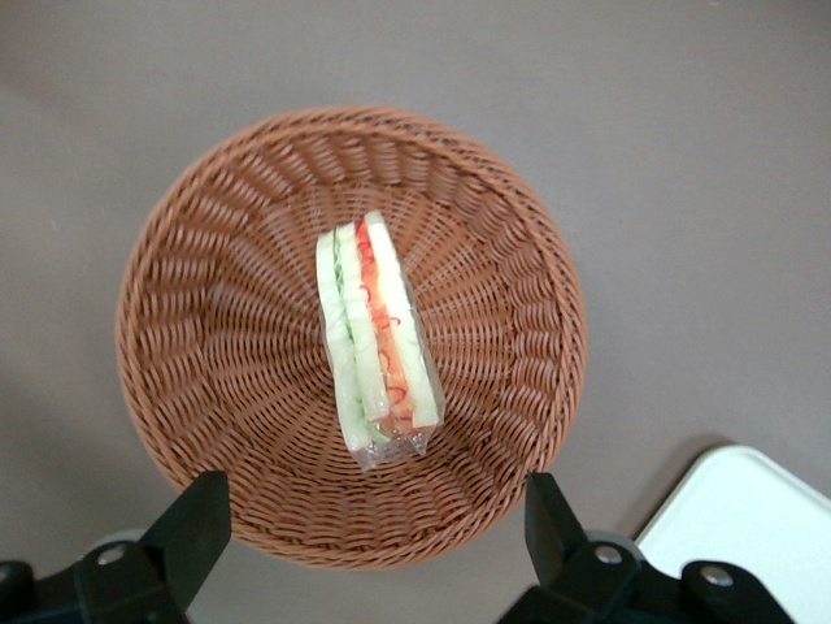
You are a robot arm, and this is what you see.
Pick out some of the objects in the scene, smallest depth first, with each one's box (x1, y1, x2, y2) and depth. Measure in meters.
wrapped sandwich: [316, 212, 444, 471]; 0.246 m
brown wicker basket: [117, 108, 586, 569]; 0.355 m
white plastic tray: [638, 446, 831, 624]; 0.382 m

